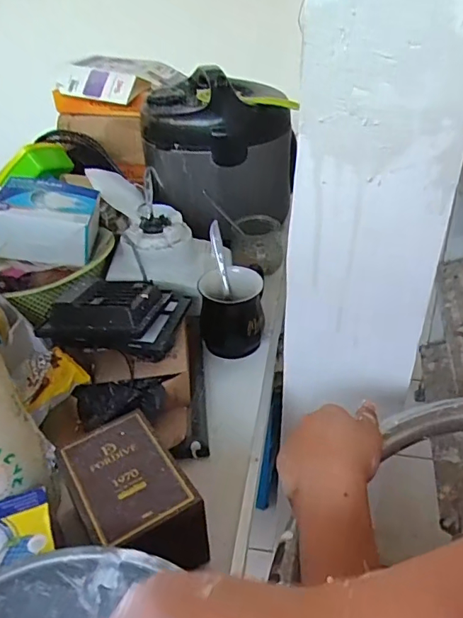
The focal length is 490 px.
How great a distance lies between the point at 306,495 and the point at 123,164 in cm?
82.4

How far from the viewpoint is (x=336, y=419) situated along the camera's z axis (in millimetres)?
411

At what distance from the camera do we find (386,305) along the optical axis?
55.9 cm

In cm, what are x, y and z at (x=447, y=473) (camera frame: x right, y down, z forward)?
(42.6, 32.4, 96.5)

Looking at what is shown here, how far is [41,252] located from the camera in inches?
25.37

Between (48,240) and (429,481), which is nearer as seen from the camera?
(48,240)

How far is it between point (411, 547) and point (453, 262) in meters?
0.61

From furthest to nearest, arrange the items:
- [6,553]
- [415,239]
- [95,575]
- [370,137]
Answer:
[415,239]
[370,137]
[6,553]
[95,575]

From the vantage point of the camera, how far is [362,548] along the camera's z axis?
318mm

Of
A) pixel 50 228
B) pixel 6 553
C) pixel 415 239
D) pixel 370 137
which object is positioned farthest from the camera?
pixel 50 228

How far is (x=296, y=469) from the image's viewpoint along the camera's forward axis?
0.38 m

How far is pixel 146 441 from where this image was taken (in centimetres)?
43.2

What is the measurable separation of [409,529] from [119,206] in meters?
0.87

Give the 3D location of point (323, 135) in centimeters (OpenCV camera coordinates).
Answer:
(8.3, -15.6, 44.3)

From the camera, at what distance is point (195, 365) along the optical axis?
0.61m

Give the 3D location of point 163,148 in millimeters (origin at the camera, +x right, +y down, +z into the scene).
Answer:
(-107, -253, 772)

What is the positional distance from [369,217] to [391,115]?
0.10 meters

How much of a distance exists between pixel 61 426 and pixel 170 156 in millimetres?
453

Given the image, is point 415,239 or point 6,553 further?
point 415,239

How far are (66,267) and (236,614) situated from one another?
0.54 m

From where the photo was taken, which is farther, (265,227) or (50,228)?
(265,227)

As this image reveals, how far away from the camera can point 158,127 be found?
0.76m

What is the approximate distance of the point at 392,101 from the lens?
417 millimetres
